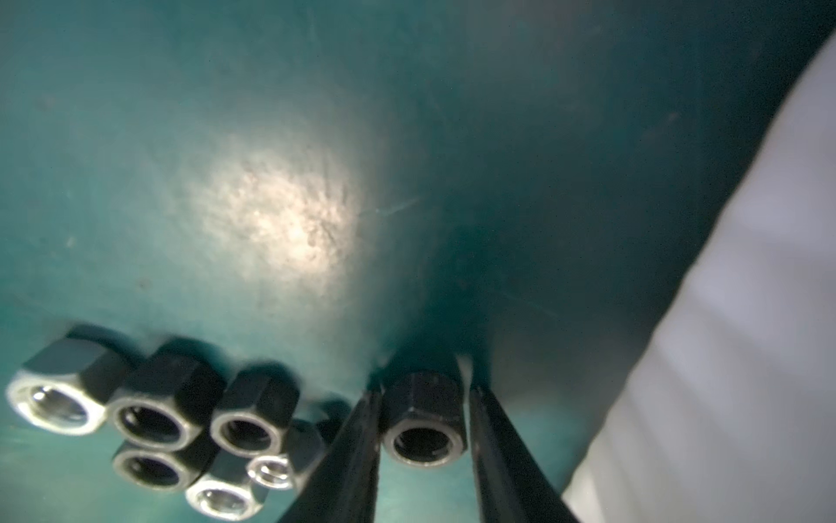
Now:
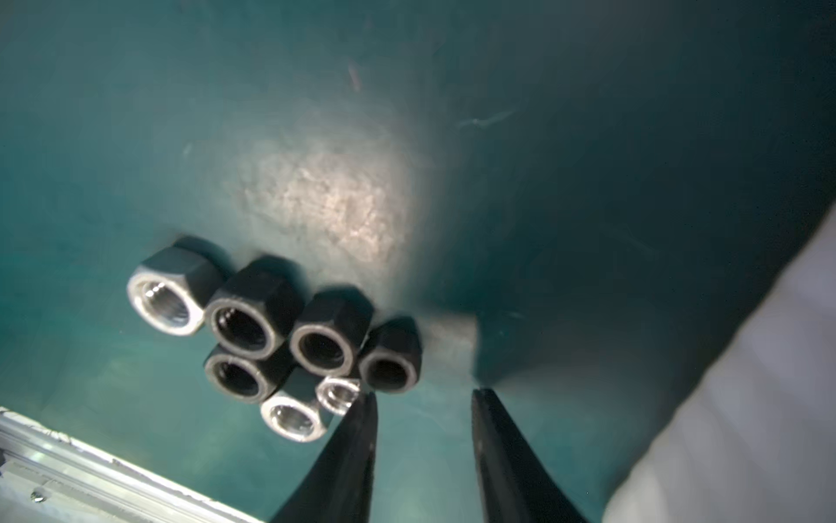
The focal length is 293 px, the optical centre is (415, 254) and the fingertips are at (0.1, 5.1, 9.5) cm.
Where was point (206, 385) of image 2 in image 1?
[117, 479]
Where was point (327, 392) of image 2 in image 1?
[259, 468]
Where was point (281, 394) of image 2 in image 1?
[207, 478]
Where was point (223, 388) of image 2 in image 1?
[137, 481]
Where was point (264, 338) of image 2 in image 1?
[178, 431]
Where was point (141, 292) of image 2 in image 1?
[25, 397]
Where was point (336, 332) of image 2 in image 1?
[259, 417]
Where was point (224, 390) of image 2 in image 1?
[138, 483]
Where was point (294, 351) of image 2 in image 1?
[215, 438]
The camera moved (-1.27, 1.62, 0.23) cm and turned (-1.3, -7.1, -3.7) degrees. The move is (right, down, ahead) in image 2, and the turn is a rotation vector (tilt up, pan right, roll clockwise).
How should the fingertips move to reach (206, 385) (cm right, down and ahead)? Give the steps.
Same point in image 1: (117, 479)
Lens distortion: small, but non-square pixels can throw off triangulation
Estimated depth: about 12.5 cm
Right of the camera: about -9.0 cm
Down from the camera: about 5.2 cm
Offset = (right, down, depth) - fingertips = (-9.0, 5.2, 12.5) - (0.1, 5.1, 9.5) = (-9.1, 0.1, 3.0) cm
Is that point where the fingertips would close? no
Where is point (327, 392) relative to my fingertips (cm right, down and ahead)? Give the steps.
Same point in image 1: (259, 468)
Lens distortion: small
Corrected for the turn = (259, 468) rotated by (1.3, 7.1, 3.7) degrees = (293, 438)
Shift in y = 438 - 392 = 46 px
Pixels from centre = 438 - 254 = 184 px
Depth = (focal length * move down - pixels from centre * move ahead) / shift = (293 * 1.62 - 184 * 0.23) / 46 = (474.66 - 42.32) / 46 = 432.34 / 46 = 9.4 cm
Right of the camera: about -2.9 cm
Down from the camera: about 4.1 cm
Offset = (right, down, depth) - fingertips = (-2.9, 4.1, 9.4) - (0.1, 5.1, 9.5) = (-3.0, -1.0, -0.1) cm
Is that point where the fingertips would close? maybe
